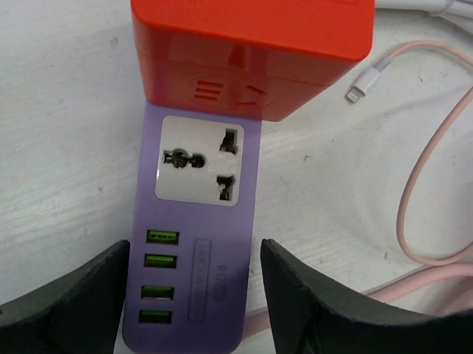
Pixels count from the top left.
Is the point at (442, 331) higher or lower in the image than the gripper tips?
lower

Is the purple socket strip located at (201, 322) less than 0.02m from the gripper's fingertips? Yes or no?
no

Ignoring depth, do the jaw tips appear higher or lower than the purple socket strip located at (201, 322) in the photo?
higher

